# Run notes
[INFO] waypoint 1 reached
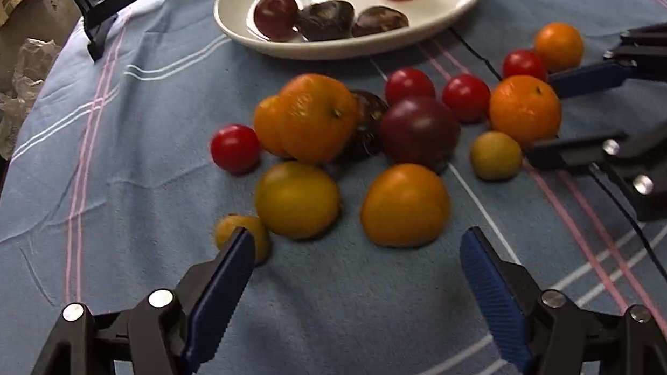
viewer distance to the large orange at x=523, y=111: 16cm
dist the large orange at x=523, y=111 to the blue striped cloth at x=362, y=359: 14cm
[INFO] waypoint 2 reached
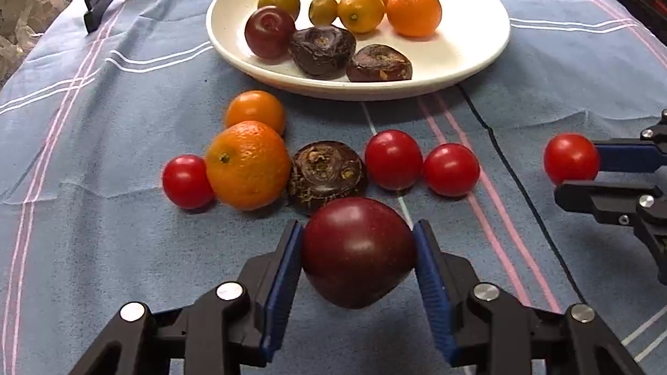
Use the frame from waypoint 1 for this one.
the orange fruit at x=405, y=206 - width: 4cm
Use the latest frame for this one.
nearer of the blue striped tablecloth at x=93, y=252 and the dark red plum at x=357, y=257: the dark red plum
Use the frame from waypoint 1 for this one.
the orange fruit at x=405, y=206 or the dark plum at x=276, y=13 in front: the orange fruit
